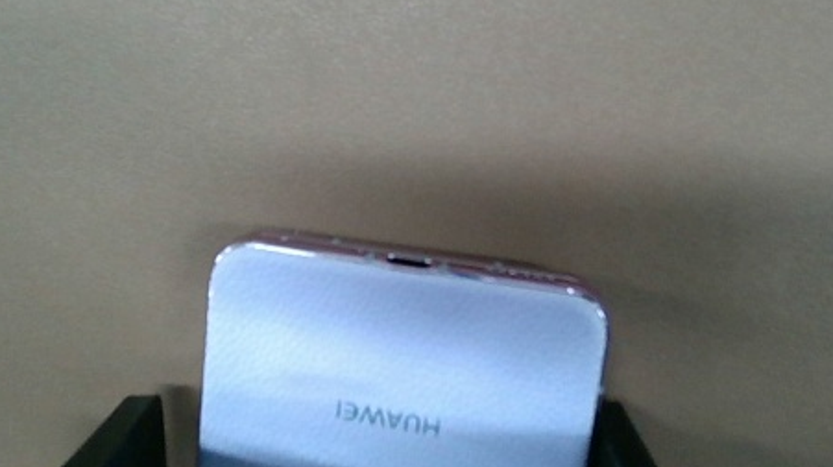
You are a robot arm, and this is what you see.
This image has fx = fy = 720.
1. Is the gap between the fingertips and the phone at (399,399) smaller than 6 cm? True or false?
True.
